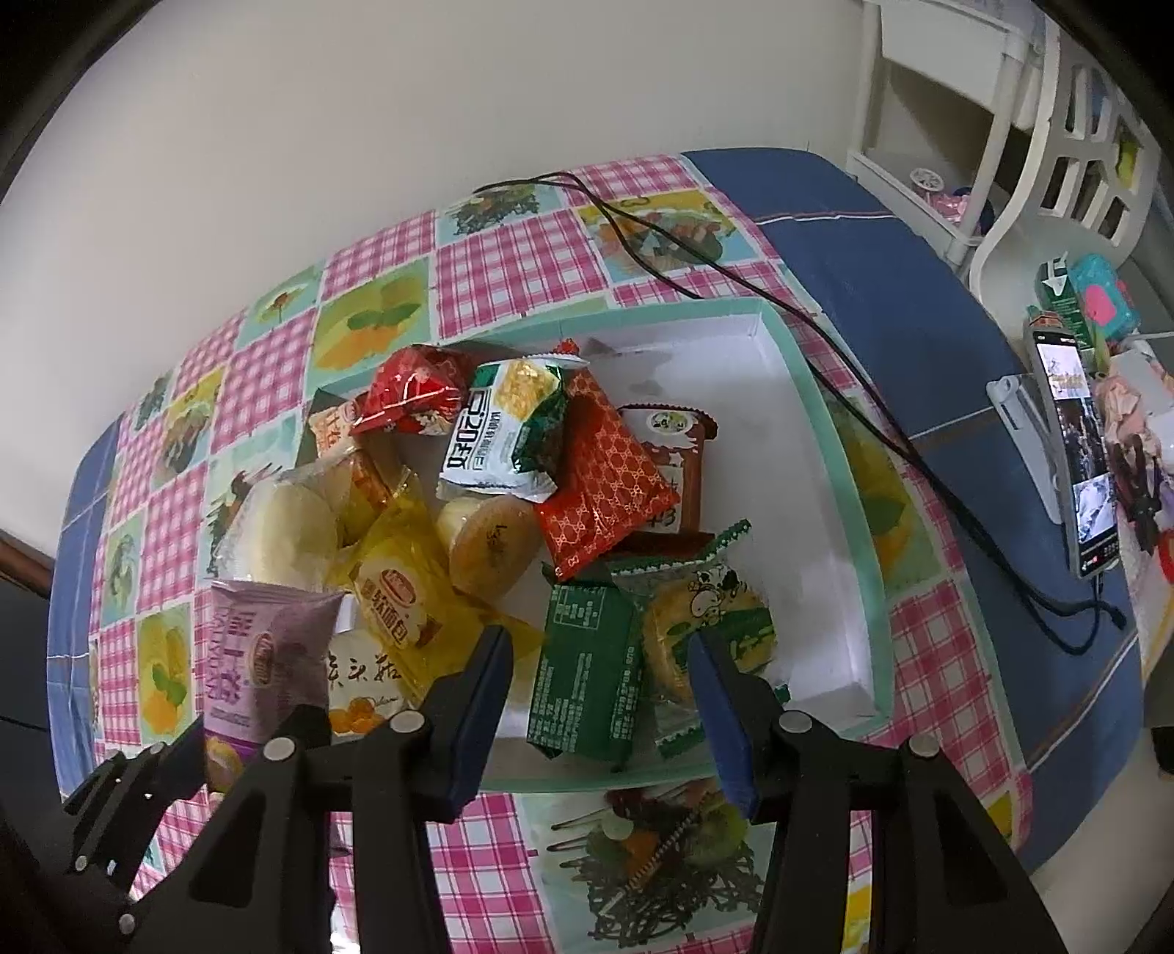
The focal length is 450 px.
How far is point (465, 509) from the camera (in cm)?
19.6
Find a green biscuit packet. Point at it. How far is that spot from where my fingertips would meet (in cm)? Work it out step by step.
Where the fingertips would meet: pixel (598, 641), depth ~ 12.9 cm
Green biscuit packet: pixel (588, 677), depth ~ 16.8 cm
Forward = object depth - fingertip depth = 16.8 - 12.9 = 3.9 cm
Right of the fingertips ~ -0.3 cm
Down from the fingertips ~ 2.6 cm
Distance = sqrt(forward**2 + right**2 + down**2) = sqrt(3.9**2 + (-0.3)**2 + 2.6**2) = 4.7 cm
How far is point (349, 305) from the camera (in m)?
0.317
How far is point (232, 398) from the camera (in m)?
0.308
